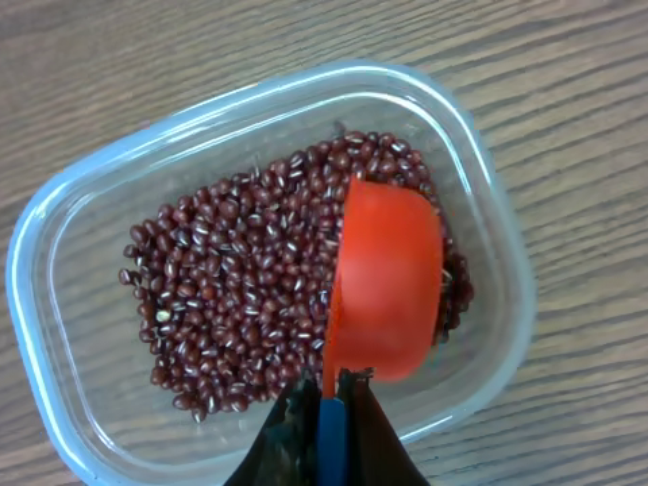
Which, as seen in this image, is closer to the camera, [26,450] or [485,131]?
[485,131]

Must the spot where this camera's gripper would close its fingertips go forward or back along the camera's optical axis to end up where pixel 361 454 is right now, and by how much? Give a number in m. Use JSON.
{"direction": "back", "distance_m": 0.033}

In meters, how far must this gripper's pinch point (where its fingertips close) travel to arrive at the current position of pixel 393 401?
0.108

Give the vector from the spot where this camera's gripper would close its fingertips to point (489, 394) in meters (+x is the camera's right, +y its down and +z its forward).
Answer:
(0.045, 0.010, 0.031)

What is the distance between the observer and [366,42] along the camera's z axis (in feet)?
0.675

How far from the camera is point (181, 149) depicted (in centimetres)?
14.5

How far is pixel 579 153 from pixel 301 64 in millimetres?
135

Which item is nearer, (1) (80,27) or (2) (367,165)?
(2) (367,165)

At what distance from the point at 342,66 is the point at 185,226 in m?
0.094

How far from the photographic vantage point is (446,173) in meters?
0.153

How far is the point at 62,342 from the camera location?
149mm

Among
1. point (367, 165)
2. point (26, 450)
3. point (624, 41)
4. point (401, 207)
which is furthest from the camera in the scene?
point (26, 450)

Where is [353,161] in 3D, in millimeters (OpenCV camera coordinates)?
(11, -31, 167)

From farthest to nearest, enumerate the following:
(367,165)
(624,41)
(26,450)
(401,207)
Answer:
(26,450), (624,41), (367,165), (401,207)

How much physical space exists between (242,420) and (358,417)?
0.501 feet

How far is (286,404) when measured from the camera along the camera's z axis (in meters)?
0.078

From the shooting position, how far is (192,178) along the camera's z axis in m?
0.170

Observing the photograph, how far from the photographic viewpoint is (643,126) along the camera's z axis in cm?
18.9

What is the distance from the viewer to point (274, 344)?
0.181m

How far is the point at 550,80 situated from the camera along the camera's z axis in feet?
0.639

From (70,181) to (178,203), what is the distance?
0.151 feet

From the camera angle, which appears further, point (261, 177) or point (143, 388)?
point (143, 388)

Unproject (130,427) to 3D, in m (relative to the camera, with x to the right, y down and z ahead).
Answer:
(-0.094, 0.089, 0.215)

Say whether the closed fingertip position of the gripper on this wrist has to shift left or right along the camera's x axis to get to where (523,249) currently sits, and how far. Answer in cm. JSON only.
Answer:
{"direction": "right", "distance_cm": 5.4}

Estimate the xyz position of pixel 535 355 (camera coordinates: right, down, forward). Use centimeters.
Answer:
(9.5, 5.0, 19.2)

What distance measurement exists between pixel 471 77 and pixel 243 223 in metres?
0.124

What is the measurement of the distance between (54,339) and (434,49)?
0.636ft
